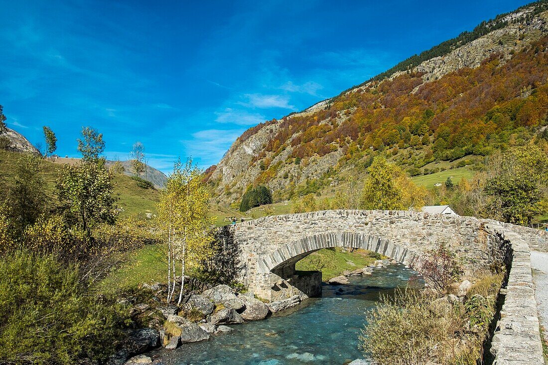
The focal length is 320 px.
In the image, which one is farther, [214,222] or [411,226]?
[214,222]

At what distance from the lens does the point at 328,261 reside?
34.9 m

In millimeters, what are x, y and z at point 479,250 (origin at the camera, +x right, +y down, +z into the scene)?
(10198, 3379, 15875)

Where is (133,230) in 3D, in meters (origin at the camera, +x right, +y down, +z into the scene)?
(-7.96, 2.73, 18.14)

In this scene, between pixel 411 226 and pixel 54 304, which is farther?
pixel 411 226

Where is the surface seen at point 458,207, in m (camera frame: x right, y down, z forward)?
(30.69, 4.24, 53.47)

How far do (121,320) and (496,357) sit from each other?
14423 millimetres

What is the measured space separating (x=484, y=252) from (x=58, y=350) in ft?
59.6

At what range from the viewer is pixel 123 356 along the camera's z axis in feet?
41.9

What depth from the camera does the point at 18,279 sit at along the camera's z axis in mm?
10312

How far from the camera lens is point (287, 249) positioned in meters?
20.1

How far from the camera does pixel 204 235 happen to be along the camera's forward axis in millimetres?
19562

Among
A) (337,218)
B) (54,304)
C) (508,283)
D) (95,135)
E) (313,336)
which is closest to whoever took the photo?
(508,283)

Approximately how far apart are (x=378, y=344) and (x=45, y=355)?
9888 millimetres

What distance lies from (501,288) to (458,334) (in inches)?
75.1

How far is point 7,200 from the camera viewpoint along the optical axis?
15578 millimetres

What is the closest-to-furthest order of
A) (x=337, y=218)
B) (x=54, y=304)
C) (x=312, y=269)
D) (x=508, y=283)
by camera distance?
(x=508, y=283), (x=54, y=304), (x=337, y=218), (x=312, y=269)

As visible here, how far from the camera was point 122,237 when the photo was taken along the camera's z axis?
58.1 feet

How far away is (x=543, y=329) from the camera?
593 cm

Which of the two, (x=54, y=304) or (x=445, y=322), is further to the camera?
(x=54, y=304)

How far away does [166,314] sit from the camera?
16.3 metres

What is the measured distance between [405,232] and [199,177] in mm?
12387

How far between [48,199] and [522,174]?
40145mm
